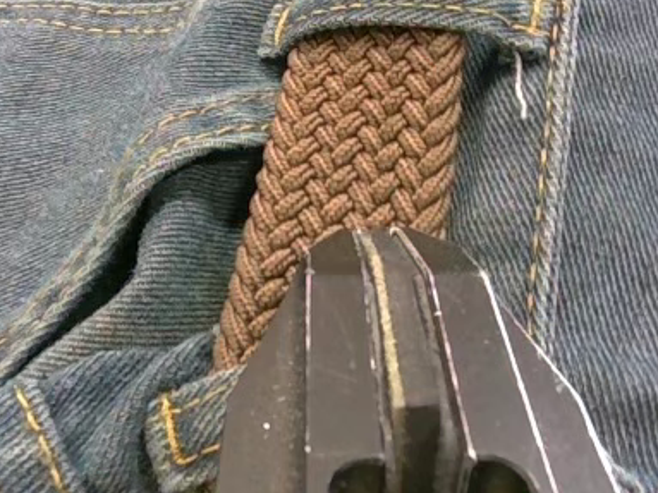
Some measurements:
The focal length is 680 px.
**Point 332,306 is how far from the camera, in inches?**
About 2.7 in from the camera.

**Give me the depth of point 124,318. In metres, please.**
I'd estimate 0.099 m.

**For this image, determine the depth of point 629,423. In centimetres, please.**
I'd estimate 9.7 cm.

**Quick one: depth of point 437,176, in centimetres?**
It's 9.5 cm away.

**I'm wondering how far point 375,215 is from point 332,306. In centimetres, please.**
About 2.8 cm, straight-line.

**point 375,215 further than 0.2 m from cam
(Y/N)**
N

